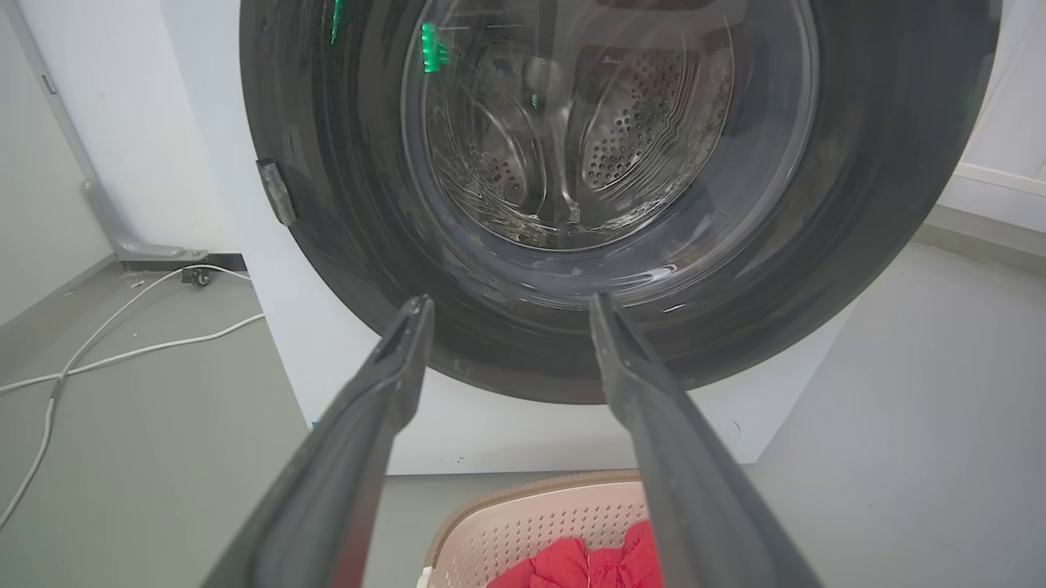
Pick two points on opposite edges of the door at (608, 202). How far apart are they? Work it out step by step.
Actual span ≈ 48.7 cm
Endpoints: (270, 202), (934, 202)
Span in the image = 934 - 270 = 664 px
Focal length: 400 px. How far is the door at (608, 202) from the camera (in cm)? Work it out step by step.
Depth = focal length * actual span / span in the image = 400 * 48.7 / 664 = 29.3 cm
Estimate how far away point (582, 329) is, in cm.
37.2
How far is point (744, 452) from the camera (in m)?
0.56
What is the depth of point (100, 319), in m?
0.86
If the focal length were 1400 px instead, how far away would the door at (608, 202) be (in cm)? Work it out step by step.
Depth = focal length * actual span / span in the image = 1400 * 48.7 / 664 = 102.7 cm
